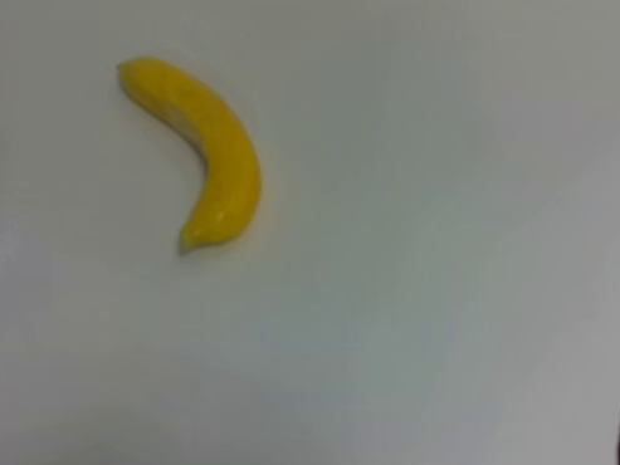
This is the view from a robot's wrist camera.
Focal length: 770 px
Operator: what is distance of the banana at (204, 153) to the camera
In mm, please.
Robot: About 511 millimeters.
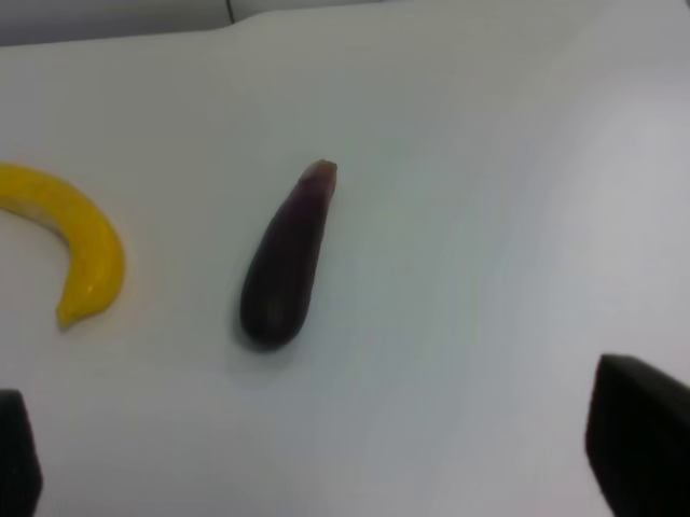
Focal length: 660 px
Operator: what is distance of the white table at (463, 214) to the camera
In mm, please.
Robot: About 476 millimeters.
